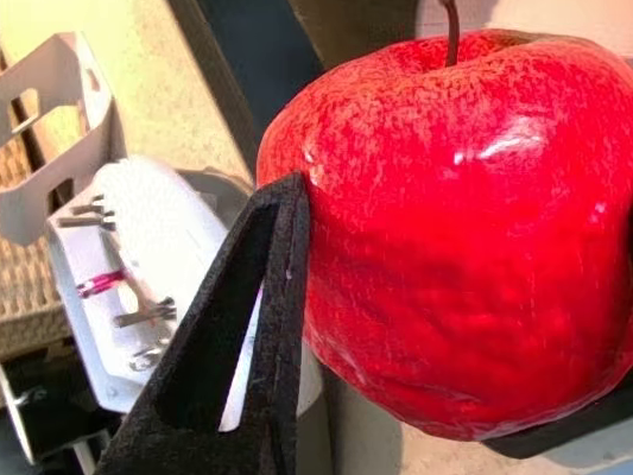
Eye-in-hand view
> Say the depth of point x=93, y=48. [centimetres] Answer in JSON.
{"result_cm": 53.6}
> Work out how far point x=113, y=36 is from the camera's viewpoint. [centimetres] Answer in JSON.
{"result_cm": 49.0}
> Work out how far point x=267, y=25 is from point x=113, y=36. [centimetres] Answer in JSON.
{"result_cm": 24.6}
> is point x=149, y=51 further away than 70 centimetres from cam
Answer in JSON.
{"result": false}
